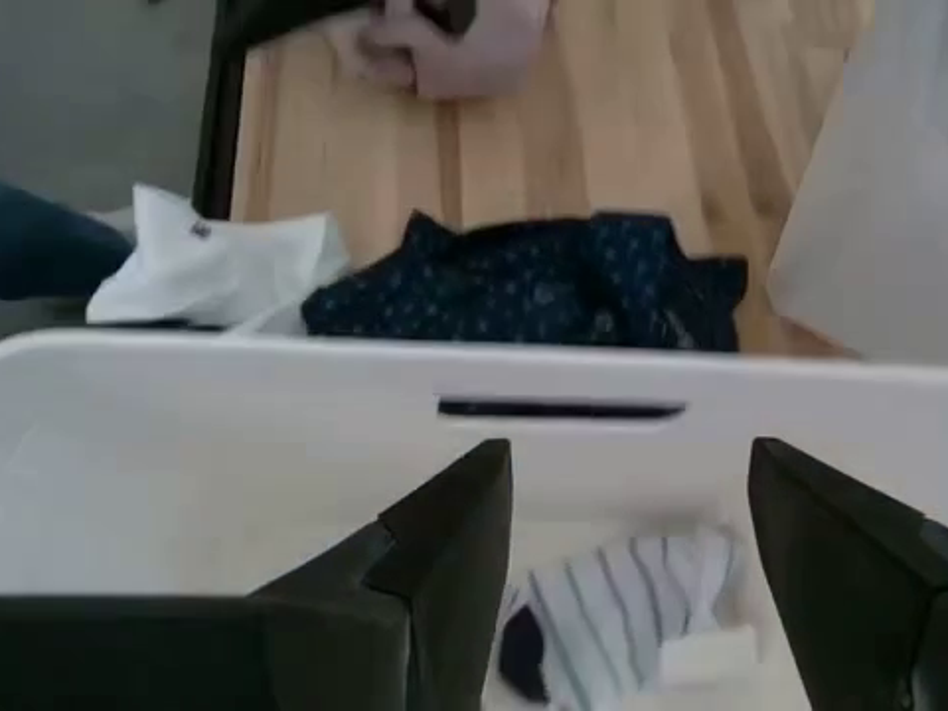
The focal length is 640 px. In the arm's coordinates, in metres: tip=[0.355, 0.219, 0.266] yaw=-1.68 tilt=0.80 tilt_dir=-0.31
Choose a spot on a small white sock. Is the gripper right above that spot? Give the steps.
Small white sock: pixel (627, 595)
Going straight down, the gripper lands at: (483, 587)
Error right in the image ≈ 0.081 m
Error up in the image ≈ -0.003 m
Image right, in the arm's axes = (cos(yaw), sin(yaw)) = (cos(-1.68), sin(-1.68)) = (-0.109, -0.994)
Image up, in the arm's axes = (-sin(yaw), cos(yaw)) = (0.994, -0.109)
Move = error right * image right + error up * image up = 0.081 * (-0.109, -0.994) + (-0.003) * (0.994, -0.109) = (-0.012, -0.080) m
Goal = tip + move = (0.355, 0.219) + (-0.012, -0.080) = (0.343, 0.139) m
Length of the move = sqrt((-0.012)^2 + (-0.080)^2) = 0.081 m
Lined up (within 0.02 m)? 0.081 >= 0.02, so no
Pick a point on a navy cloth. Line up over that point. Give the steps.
Navy cloth: pixel (569, 283)
Going straight down, the gripper lands at: (483, 587)
Error right in the image ≈ 0.034 m
Error up in the image ≈ 0.160 m
Image right, in the arm's axes = (cos(yaw), sin(yaw)) = (cos(-1.68), sin(-1.68)) = (-0.109, -0.994)
Image up, in the arm's axes = (-sin(yaw), cos(yaw)) = (0.994, -0.109)
Move = error right * image right + error up * image up = 0.034 * (-0.109, -0.994) + 0.160 * (0.994, -0.109) = (0.155, -0.051) m
Goal = tip + move = (0.355, 0.219) + (0.155, -0.051) = (0.510, 0.168) m
Length of the move = sqrt(0.155^2 + (-0.051)^2) = 0.163 m
Lined up to begin with (within 0.02 m)? 0.163 >= 0.02, so no
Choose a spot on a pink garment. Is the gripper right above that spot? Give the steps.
Pink garment: pixel (394, 48)
Going straight down, the gripper lands at: (483, 587)
Error right in the image ≈ -0.080 m
Error up in the image ≈ 0.309 m
Image right, in the arm's axes = (cos(yaw), sin(yaw)) = (cos(-1.68), sin(-1.68)) = (-0.109, -0.994)
Image up, in the arm's axes = (-sin(yaw), cos(yaw)) = (0.994, -0.109)
Move = error right * image right + error up * image up = -0.080 * (-0.109, -0.994) + 0.309 * (0.994, -0.109) = (0.316, 0.046) m
Goal = tip + move = (0.355, 0.219) + (0.316, 0.046) = (0.671, 0.265) m
Length of the move = sqrt(0.316^2 + 0.046^2) = 0.319 m
Lined up (within 0.02 m)? 0.319 >= 0.02, so no
